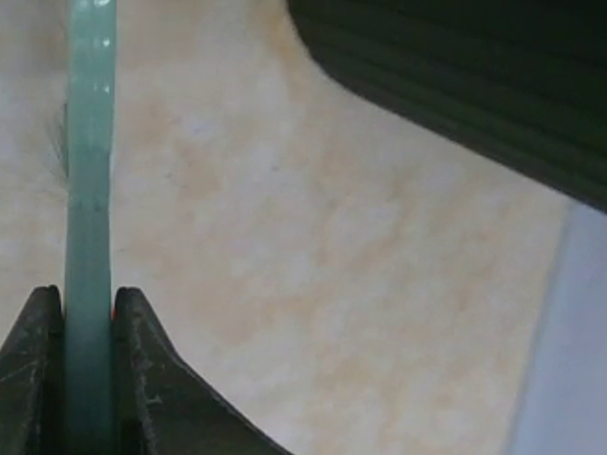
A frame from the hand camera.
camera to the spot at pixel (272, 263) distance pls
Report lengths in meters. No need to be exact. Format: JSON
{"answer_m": 0.43}
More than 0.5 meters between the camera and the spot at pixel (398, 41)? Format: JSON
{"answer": false}
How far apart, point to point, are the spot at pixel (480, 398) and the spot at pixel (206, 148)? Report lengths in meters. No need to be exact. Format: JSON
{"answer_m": 0.32}
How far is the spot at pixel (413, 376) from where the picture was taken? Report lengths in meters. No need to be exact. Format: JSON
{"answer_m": 0.55}
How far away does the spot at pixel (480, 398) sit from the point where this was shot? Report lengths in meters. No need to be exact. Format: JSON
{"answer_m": 0.61}
